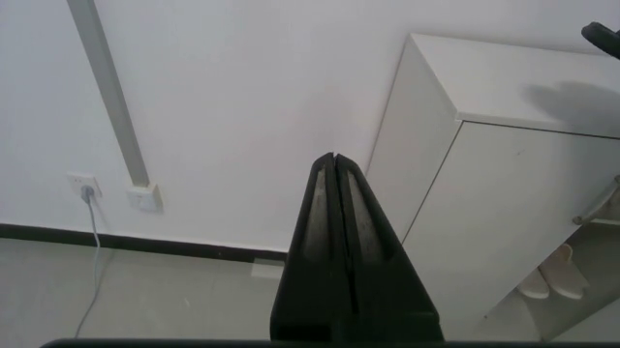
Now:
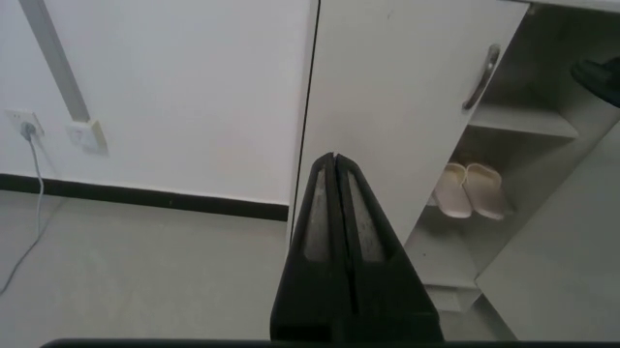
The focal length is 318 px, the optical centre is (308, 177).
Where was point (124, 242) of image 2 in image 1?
[180, 298]
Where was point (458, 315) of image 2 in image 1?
out of view
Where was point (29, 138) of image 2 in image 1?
[88, 201]
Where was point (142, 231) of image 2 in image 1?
[197, 286]
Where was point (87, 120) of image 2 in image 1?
[147, 184]
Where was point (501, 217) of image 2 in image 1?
[579, 296]
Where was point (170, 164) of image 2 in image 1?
[227, 222]
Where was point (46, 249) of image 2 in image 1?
[105, 308]
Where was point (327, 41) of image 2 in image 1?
[459, 183]
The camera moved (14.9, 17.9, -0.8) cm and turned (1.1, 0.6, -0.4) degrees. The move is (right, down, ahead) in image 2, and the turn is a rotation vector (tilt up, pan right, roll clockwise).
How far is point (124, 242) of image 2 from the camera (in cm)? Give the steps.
Match in image 1: (180, 298)
Lens distortion: small
Corrected for the turn = (180, 298) rotated by (-1.1, -0.6, 0.4) degrees = (174, 305)
Shift in y = 305 - 242 = 63 px
Pixels from centre = 305 - 177 = 128 px
Depth = (focal length · move down - pixels from centre · move ahead) / shift = (318 · 17.9 - 128 · (-0.8)) / 63 = (5692.2 - (-102.4)) / 63 = 5794.6 / 63 = 92.0 cm
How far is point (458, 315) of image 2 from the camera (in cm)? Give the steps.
Match in image 1: out of view, so can't triangulate
Depth ≈ 86.8 cm
